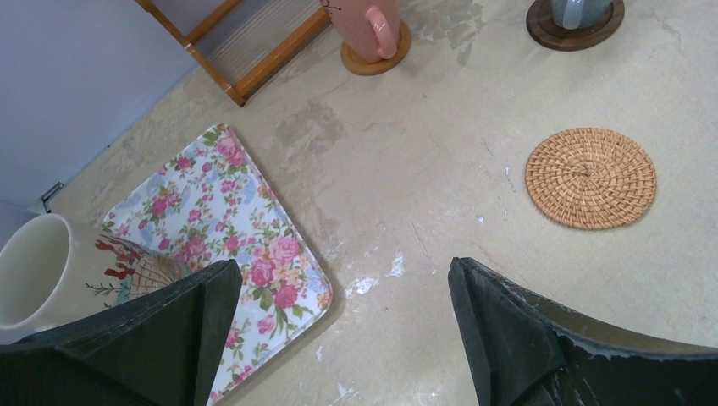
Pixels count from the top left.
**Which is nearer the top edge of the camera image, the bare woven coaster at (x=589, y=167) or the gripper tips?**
the bare woven coaster at (x=589, y=167)

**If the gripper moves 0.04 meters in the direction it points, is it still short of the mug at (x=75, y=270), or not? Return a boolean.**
true

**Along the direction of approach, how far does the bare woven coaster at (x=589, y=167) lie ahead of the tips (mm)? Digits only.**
155

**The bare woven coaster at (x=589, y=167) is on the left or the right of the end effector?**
right

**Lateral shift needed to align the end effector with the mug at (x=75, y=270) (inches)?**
left: 8.5

